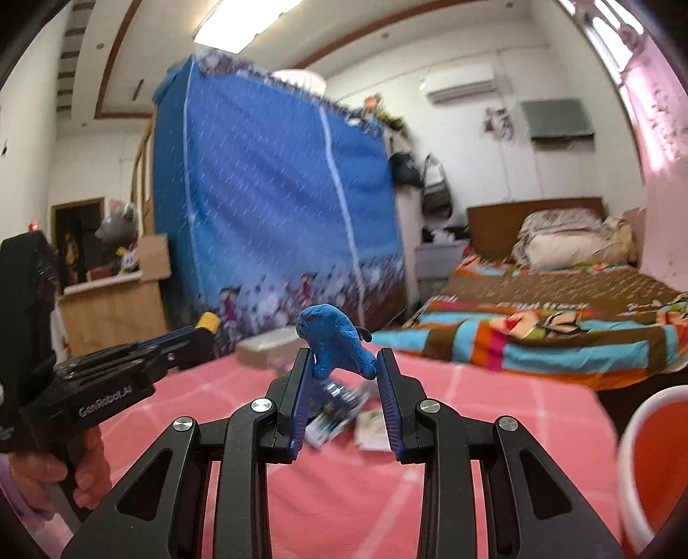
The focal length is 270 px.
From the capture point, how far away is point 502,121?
181.2 cm

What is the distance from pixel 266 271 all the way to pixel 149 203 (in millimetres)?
793

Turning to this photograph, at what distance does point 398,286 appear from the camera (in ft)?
5.884

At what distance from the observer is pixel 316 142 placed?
1.195 m

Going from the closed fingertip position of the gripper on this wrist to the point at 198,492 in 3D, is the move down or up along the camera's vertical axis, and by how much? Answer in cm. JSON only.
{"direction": "down", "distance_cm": 2.2}

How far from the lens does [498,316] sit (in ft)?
2.441

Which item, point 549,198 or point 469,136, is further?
point 469,136

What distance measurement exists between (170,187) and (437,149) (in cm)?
245.1

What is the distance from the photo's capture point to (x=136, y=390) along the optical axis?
0.086 metres

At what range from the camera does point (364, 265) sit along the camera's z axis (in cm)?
141.6

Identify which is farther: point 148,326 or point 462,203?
point 462,203

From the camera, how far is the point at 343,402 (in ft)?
0.760

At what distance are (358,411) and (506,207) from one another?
2407mm

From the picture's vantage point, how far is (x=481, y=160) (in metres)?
2.071

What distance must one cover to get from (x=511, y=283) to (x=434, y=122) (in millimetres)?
1953

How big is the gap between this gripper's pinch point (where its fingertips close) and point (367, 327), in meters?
1.338

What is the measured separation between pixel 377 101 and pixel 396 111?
0.292m

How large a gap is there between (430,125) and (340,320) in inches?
114.51

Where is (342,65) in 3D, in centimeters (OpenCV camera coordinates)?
(1.8, -292.5, 258.6)

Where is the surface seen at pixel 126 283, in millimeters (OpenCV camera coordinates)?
(-711, -12, 662)

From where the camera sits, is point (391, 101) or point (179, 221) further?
point (391, 101)

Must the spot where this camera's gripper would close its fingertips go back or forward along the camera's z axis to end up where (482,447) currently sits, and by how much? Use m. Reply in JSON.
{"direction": "back", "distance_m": 0.068}

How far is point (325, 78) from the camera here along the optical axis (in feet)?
9.368

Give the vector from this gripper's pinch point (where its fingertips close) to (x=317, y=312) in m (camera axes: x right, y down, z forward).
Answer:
(-0.012, -0.025, -0.011)

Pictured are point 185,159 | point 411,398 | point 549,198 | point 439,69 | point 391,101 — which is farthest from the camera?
point 391,101

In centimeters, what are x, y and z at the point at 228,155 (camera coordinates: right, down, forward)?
(-41.0, -48.3, 82.0)

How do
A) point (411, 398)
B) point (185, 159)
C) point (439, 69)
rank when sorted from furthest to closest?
point (439, 69), point (185, 159), point (411, 398)
